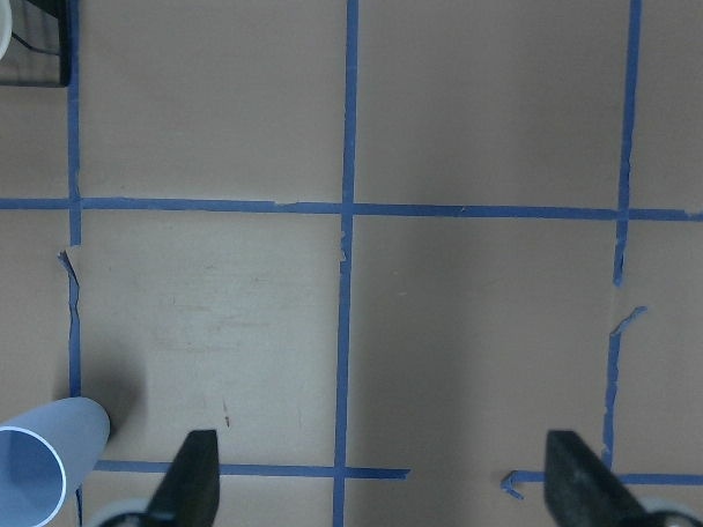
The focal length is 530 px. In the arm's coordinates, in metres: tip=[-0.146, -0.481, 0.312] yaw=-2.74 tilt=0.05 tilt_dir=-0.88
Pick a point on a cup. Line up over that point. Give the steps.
Cup: at (39, 460)
Spot straight below the gripper: (355, 295)
Offset right in the picture ≈ -0.269 m
Offset up in the picture ≈ -0.132 m
Picture right, in the arm's axes = (cos(yaw), sin(yaw)) = (cos(-2.74), sin(-2.74)) = (-0.920, -0.391)
Picture up, in the arm's axes = (-sin(yaw), cos(yaw)) = (0.391, -0.920)
Move = offset right · picture right + offset up · picture up = -0.269 · (-0.920, -0.391) + (-0.132) · (0.391, -0.920) = (0.196, 0.227) m
Target = tip + move = (-0.146, -0.481) + (0.196, 0.227) = (0.050, -0.254) m
Distance to move = √(0.196² + 0.227²) = 0.300 m
Lined up before moving (within 0.02 m)? 0.300 ≥ 0.02, so no
